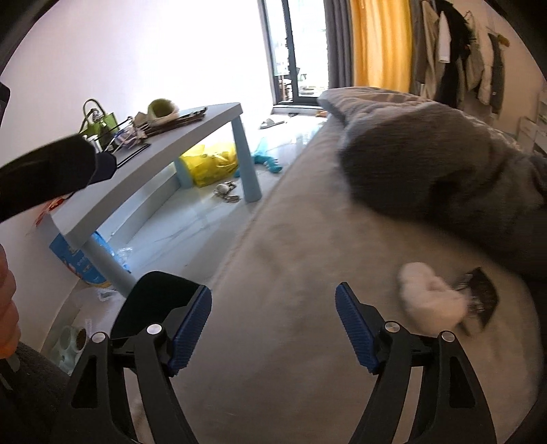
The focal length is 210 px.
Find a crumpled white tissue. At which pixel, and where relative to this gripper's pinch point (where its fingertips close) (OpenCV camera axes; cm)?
(431, 304), offset (11.7, 1.8, -1.2)

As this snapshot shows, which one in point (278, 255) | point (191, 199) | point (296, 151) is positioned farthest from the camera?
point (296, 151)

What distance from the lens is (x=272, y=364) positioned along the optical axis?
0.418 feet

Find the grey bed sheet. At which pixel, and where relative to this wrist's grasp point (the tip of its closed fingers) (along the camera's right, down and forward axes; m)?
(291,307), offset (0.013, 0.025, 0.029)

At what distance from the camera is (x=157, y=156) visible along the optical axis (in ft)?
1.428

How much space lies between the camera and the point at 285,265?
19.0cm

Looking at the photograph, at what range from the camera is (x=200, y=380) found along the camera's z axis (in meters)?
0.123

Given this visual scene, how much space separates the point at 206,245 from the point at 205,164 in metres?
0.498

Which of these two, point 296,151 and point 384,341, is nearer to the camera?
point 384,341

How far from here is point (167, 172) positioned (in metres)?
1.057

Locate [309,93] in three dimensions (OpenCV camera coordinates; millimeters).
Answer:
(379, -1452, 1851)

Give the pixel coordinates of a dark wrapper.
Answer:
(480, 290)

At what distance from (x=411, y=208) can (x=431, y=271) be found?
75mm

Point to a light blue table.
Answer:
(164, 150)

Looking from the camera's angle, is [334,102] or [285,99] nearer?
[334,102]

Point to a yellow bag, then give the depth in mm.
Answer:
(212, 164), 1071 mm

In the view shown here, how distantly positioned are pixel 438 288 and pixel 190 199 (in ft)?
3.673

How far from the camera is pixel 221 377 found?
0.403 ft

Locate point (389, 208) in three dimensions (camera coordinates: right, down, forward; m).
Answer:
(0.132, -0.025, 0.211)

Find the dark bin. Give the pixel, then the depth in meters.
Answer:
(154,301), 0.409 meters

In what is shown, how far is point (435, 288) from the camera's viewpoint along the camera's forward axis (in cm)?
12.7

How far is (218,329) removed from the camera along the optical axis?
0.155 meters

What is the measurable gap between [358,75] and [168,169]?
153.6cm
